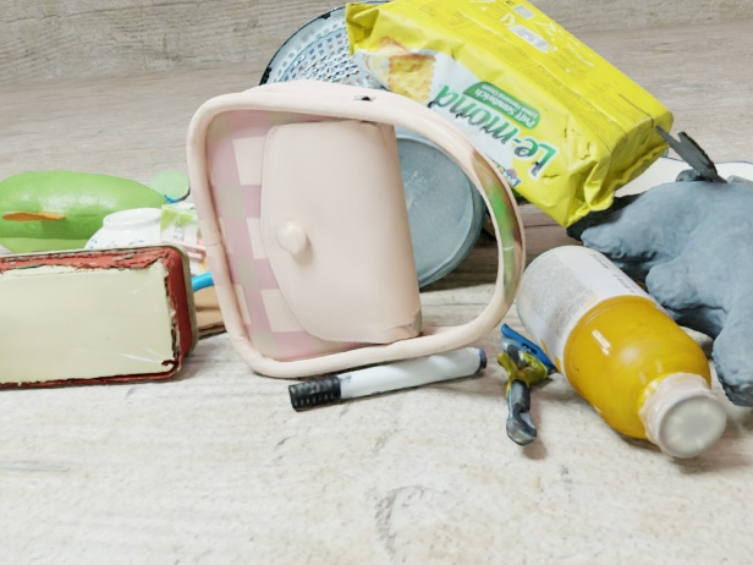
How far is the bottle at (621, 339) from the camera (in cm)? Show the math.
Opposite edges: (531, 261), (713, 444)
Physical size ≈ 14.8 cm
Size in the image = √((713 - 531)² + (444 - 261)²) = 258 px
Focal length ≈ 1120 px
Depth = focal length · physical size / size in the image = 1120 · 14.8 / 258 = 64.2 cm
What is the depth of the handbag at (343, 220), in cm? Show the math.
Opposite edges: (200, 228), (523, 228)
Physical size ≈ 20.2 cm
Size in the image = 523 - 200 = 323 px
Depth = focal length · physical size / size in the image = 1120 · 20.2 / 323 = 70.0 cm
